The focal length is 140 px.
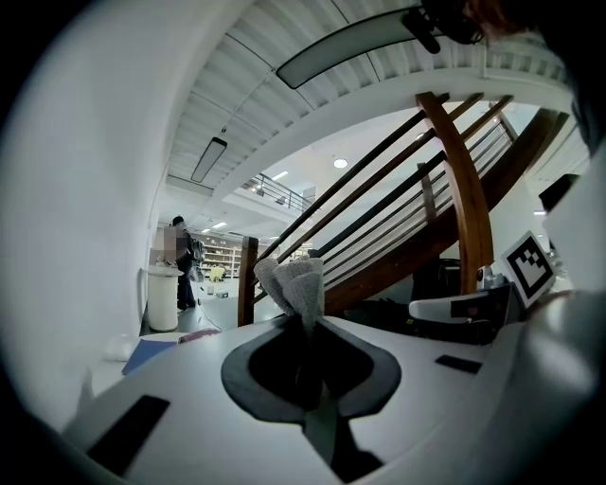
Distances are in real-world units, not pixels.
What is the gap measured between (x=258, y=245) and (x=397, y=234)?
202.0 cm

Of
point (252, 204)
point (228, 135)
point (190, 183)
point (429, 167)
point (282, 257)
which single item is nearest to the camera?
point (429, 167)

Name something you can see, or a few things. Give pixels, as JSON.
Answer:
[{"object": "grey cloth", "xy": [294, 284]}]

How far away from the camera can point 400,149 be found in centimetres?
213.0

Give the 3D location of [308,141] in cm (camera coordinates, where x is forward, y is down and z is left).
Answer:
(142.8, -117.7, -3.7)

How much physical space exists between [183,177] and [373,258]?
410.4 cm

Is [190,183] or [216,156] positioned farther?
[190,183]

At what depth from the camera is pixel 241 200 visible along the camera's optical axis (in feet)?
11.68

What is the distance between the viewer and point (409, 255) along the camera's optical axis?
2.646 feet

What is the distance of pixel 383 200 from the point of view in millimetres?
847

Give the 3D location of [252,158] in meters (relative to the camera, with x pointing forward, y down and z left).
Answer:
(1.964, -1.343, 0.819)

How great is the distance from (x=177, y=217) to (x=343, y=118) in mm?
2862

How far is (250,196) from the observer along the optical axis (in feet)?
12.26

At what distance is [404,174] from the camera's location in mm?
1966

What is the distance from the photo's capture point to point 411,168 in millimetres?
1894

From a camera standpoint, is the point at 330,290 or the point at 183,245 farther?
the point at 183,245

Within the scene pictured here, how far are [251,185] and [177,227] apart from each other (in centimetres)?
275.3

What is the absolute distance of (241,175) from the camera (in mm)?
2297
